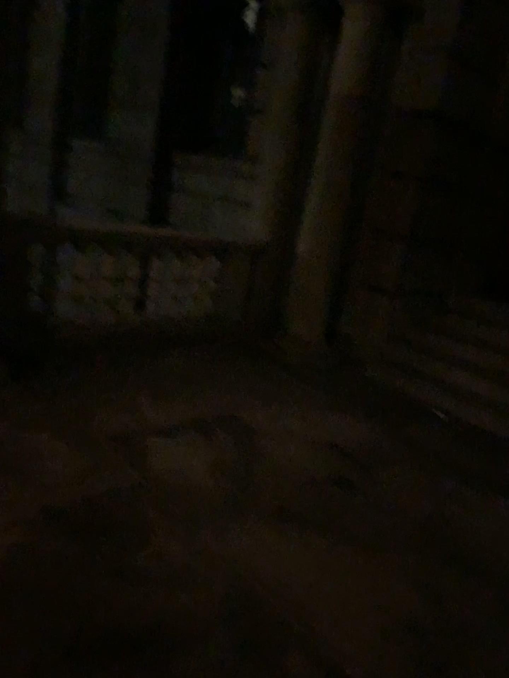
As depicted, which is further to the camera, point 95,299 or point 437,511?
point 95,299

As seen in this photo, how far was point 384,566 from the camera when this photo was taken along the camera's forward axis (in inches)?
96.2

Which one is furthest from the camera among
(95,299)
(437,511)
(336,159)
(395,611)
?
(336,159)

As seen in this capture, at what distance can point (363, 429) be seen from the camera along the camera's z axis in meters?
3.92

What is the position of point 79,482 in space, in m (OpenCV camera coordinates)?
(-0.83, 0.72, 2.69)

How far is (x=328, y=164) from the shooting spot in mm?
4805

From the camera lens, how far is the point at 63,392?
366cm

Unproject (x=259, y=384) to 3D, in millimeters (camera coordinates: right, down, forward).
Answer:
(50, 419, 4480)

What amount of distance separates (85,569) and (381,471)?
186 centimetres

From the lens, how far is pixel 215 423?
3600mm

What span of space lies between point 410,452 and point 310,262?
2.00m

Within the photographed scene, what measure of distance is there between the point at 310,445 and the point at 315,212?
2.22 metres

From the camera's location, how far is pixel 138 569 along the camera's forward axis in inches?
85.0

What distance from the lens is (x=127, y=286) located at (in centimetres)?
463

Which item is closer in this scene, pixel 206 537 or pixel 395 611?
pixel 395 611

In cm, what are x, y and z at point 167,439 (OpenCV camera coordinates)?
(-50, 63, 327)

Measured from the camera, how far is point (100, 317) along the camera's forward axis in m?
4.52

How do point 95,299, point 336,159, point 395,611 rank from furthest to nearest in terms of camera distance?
point 336,159, point 95,299, point 395,611

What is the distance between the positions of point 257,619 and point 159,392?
2.15m

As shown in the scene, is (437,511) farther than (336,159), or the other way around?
(336,159)

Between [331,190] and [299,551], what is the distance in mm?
3234

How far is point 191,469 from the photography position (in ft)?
9.80

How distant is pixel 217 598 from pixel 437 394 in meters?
3.07
